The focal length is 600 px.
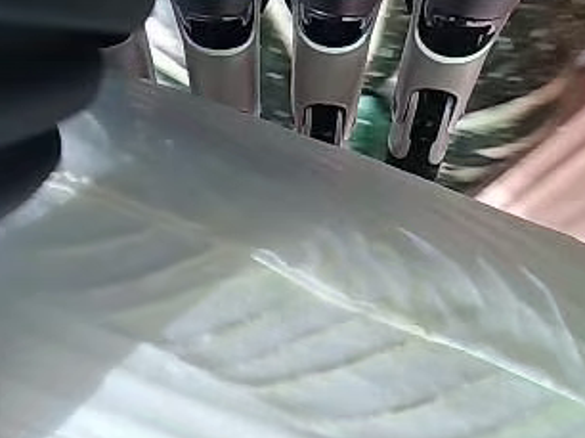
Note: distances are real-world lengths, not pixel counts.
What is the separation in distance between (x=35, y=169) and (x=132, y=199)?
1.46 inches

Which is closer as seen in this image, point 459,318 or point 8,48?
point 8,48

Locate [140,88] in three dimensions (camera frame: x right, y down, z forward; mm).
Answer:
(-27, -23, 113)

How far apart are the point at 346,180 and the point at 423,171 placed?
0.053 meters

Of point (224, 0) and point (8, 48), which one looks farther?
point (224, 0)

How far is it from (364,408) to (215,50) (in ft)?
0.263

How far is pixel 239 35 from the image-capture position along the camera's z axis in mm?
134

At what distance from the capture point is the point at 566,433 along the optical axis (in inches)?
4.21

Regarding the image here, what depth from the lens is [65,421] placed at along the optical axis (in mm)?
102

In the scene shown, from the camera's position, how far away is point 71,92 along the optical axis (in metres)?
0.064

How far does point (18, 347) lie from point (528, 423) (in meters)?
0.092

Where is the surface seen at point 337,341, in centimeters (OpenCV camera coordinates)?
(0.8, 2.2, 10.5)

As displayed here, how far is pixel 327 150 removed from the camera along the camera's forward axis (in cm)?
12.0

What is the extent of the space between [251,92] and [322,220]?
0.047 m

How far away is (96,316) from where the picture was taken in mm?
102

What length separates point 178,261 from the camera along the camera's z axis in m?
0.104

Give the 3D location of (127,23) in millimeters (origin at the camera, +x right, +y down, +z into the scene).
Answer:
(-17, -20, 67)

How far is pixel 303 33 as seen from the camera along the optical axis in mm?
140

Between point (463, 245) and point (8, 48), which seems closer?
point (8, 48)

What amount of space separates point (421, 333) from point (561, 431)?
0.104ft

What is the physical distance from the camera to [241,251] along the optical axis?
0.104 m
